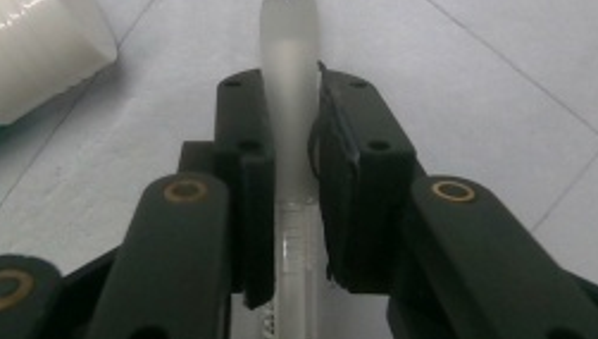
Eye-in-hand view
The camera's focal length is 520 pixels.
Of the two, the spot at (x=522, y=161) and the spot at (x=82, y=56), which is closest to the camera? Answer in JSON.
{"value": "spot at (x=82, y=56)"}
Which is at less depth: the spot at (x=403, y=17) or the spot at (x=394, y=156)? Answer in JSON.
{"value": "spot at (x=394, y=156)"}
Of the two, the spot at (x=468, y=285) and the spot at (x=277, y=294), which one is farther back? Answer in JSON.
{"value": "spot at (x=277, y=294)"}
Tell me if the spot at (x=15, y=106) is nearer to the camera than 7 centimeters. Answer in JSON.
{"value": false}
